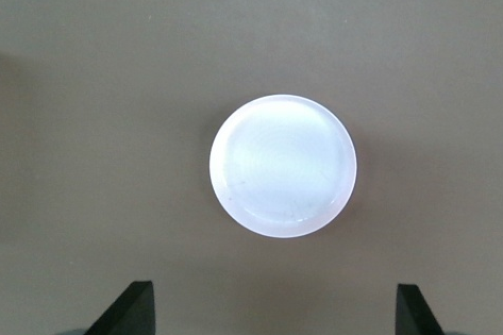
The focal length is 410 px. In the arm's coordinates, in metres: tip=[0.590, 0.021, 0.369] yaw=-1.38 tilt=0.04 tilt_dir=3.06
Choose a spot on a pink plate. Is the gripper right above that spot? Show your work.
Pink plate: at (283, 164)
Where the gripper would land: (298, 147)
Offset right in the image ≈ -0.020 m
Offset up in the image ≈ -0.022 m
Image right, in the arm's axes = (cos(yaw), sin(yaw)) = (cos(-1.38), sin(-1.38)) = (0.190, -0.982)
Image up, in the arm's axes = (-sin(yaw), cos(yaw)) = (0.982, 0.190)
Move = offset right × image right + offset up × image up = -0.020 × (0.190, -0.982) + (-0.022) × (0.982, 0.190) = (-0.025, 0.015) m
Target = tip + move = (0.590, 0.021) + (-0.025, 0.015) = (0.565, 0.036) m
Length of the move = √((-0.025)² + 0.015²) = 0.029 m
Lined up (within 0.02 m)? 0.029 ≥ 0.02, so no
